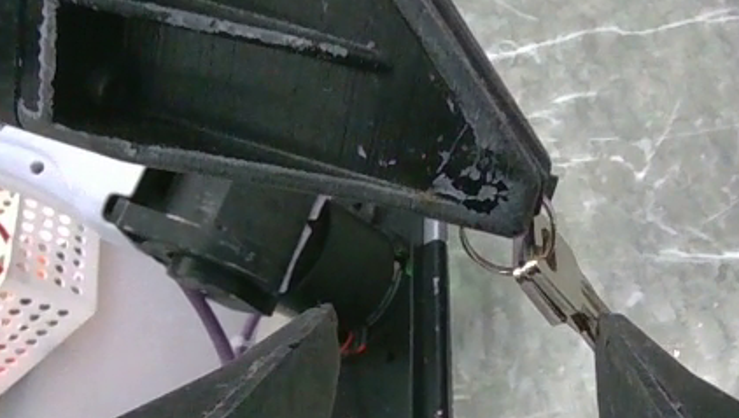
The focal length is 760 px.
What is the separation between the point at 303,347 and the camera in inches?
4.96

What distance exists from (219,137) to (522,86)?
334 mm

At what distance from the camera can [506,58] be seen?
1.528 ft

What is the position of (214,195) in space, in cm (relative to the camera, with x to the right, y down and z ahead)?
(-6.5, -0.6, 34.1)

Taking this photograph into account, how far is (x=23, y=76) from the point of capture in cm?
12.5

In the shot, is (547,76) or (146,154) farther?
(547,76)

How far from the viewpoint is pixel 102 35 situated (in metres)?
0.13

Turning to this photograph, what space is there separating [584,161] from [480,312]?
0.09 meters

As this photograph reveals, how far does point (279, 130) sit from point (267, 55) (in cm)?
1.3

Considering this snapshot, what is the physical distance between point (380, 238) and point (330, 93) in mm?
291

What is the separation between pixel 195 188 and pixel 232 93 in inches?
8.47

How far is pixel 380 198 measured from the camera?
0.432ft

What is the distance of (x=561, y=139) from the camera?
1.317 feet

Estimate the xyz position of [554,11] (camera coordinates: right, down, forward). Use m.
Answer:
(0.113, -0.121, 0.455)

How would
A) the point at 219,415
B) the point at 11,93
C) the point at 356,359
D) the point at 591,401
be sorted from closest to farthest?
the point at 219,415, the point at 11,93, the point at 591,401, the point at 356,359

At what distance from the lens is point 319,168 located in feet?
0.44

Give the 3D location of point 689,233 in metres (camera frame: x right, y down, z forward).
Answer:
(0.141, 0.011, 0.320)

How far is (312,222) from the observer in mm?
394

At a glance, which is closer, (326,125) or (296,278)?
(326,125)

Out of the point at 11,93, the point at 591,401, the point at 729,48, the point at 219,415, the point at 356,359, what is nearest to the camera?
the point at 219,415

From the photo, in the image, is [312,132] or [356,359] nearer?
[312,132]

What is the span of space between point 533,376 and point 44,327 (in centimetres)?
48.5

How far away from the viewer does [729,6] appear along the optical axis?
0.36m
